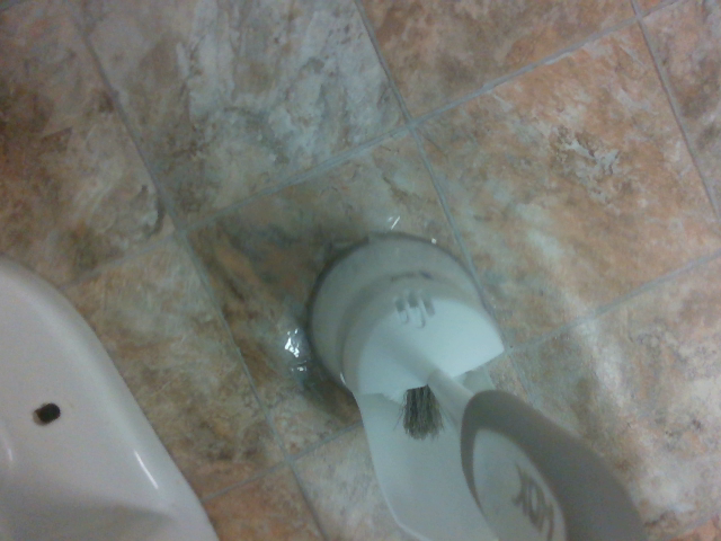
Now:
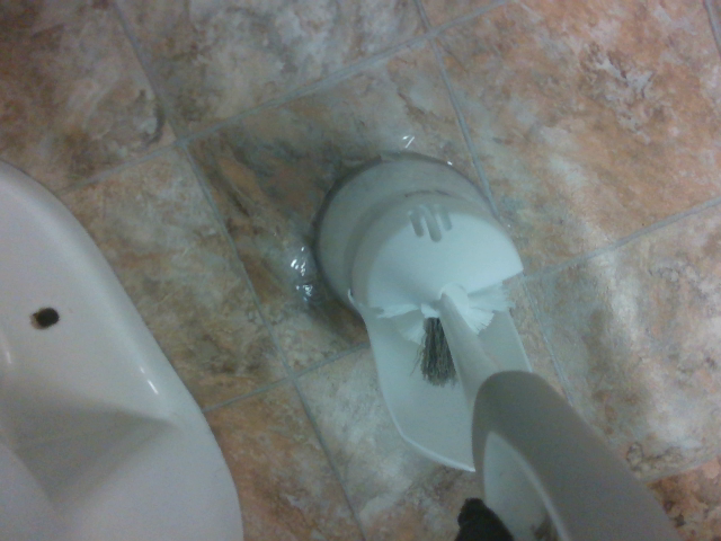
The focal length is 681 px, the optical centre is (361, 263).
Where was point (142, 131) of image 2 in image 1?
[143, 223]
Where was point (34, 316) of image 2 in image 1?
[36, 412]
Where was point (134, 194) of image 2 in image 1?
[133, 284]
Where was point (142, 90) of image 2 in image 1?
[144, 185]
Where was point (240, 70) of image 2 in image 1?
[233, 164]
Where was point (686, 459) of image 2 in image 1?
[681, 523]
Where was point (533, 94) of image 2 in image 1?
[508, 175]
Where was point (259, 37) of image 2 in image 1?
[254, 133]
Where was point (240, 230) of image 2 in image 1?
[236, 315]
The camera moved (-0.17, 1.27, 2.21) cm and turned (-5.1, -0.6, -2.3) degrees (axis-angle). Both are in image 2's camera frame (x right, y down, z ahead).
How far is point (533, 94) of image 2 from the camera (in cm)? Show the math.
Match in image 1: (508, 175)
Lens distortion: small
Without the rotation = (508, 175) rotated by (5.1, 0.6, 2.3) degrees = (523, 118)
Shift in y = 118 − 94 = 24 px
Pixels from centre = 118 − 263 = -145 px
Depth = (focal length × move down − pixels from centre × move ahead) ÷ shift = (681 × 1.27 − (-145) × 2.21) ÷ 24 = (864.87 − (-320.45)) ÷ 24 = 1185.32 ÷ 24 = 49.4 cm
